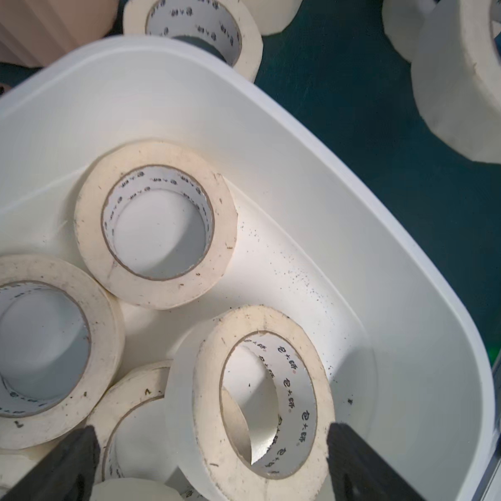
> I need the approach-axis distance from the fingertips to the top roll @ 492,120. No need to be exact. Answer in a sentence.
The along-axis distance from the fingertips to the top roll @ 492,120 works out to 12 centimetres.
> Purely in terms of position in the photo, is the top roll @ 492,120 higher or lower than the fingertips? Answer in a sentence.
The top roll @ 492,120 is higher in the photo.
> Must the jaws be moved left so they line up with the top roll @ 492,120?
no
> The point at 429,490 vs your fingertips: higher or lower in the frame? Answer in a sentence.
In the frame, the point at 429,490 appears lower than the fingertips.
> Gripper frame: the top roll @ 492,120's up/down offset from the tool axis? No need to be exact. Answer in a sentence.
The gripper's vertical error to the top roll @ 492,120, expressed in its own frame, is 8 centimetres up.
